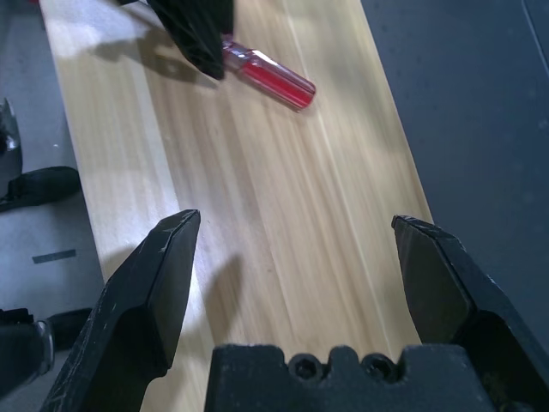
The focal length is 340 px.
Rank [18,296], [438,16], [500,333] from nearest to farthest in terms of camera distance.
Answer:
[500,333] → [438,16] → [18,296]

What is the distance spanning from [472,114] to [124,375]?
308 mm

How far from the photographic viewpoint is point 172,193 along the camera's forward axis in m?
0.226

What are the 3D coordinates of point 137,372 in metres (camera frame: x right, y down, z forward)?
(-0.032, 0.040, 0.081)

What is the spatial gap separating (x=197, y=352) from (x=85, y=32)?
0.222 m

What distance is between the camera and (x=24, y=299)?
0.627 m

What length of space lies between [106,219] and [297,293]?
0.454ft

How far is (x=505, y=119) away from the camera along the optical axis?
25.8cm

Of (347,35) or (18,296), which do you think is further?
(18,296)

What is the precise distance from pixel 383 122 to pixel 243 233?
0.612 ft

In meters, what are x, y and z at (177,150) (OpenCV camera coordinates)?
(-0.064, -0.037, 0.234)

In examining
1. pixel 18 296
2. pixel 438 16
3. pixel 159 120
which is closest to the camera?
pixel 159 120

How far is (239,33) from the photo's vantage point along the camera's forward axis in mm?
281

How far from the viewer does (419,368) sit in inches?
2.35

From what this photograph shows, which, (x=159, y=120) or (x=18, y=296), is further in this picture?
(x=18, y=296)

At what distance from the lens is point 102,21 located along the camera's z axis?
0.761ft

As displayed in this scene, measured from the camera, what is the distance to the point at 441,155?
0.311 meters

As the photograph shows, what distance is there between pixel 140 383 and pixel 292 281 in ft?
0.568

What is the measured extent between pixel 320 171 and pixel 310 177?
1.1 centimetres

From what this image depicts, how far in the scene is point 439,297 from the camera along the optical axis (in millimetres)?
92

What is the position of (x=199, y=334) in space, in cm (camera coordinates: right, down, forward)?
(-4.4, 8.2, 21.3)

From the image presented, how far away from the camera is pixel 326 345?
24.8 centimetres

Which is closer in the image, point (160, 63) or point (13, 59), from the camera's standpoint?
point (160, 63)
